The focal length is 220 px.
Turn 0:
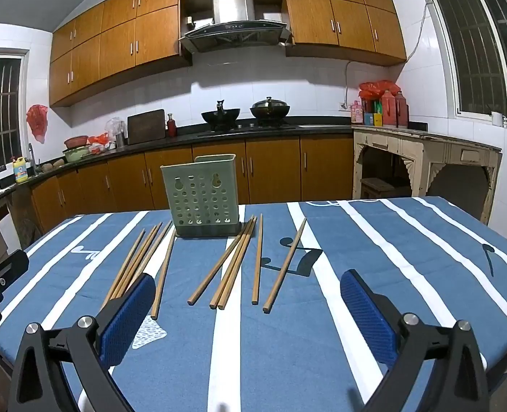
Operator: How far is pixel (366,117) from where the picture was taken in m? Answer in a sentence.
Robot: The camera is 1.78m from pixel (366,117).
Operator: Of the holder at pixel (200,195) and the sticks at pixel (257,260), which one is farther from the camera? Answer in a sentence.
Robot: The holder is more distant.
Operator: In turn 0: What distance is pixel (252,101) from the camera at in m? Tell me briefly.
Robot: 1.90m from the camera.
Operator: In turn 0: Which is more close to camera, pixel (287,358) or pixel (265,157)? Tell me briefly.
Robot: Going with pixel (287,358).
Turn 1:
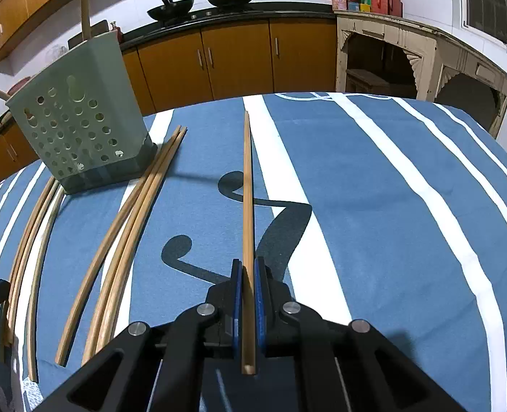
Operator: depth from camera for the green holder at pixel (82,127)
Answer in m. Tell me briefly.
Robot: Around 0.15m.
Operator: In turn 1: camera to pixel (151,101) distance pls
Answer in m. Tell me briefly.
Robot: Depth: 1.19m.
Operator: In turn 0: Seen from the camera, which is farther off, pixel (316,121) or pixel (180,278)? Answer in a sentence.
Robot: The more distant is pixel (316,121).
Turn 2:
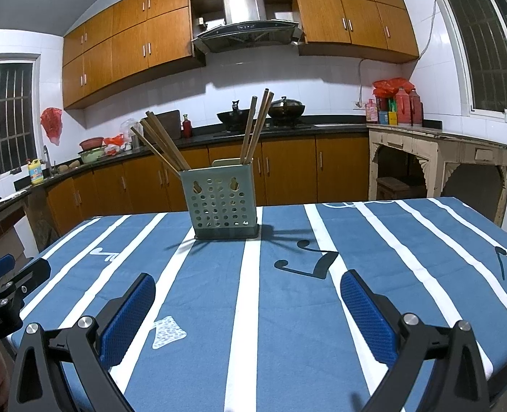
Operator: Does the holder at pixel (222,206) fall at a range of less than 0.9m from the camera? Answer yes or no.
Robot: yes
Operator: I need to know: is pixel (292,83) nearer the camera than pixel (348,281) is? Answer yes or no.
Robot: no
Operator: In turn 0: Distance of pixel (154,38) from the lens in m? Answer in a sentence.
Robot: The depth is 1.34m.
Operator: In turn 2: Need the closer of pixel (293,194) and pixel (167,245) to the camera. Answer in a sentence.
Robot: That would be pixel (167,245).
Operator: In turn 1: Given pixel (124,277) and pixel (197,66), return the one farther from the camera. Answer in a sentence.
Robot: Pixel (197,66) is more distant.
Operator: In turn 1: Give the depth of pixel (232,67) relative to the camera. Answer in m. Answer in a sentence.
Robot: Its depth is about 1.11m.
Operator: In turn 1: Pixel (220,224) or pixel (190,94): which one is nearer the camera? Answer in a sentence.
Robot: The closer one is pixel (220,224).
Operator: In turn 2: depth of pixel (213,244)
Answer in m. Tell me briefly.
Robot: About 0.42m from the camera.
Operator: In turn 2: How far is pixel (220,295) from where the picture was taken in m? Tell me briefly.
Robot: Maybe 0.28m.
